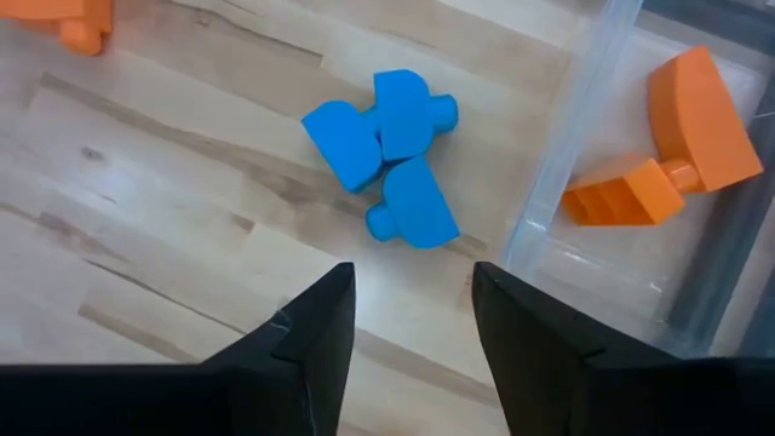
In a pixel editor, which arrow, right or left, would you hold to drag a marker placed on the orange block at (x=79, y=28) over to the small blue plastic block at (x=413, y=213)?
right
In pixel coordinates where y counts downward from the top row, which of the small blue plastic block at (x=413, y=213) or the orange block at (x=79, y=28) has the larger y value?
the small blue plastic block
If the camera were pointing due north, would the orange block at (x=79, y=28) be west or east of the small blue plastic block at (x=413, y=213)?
west
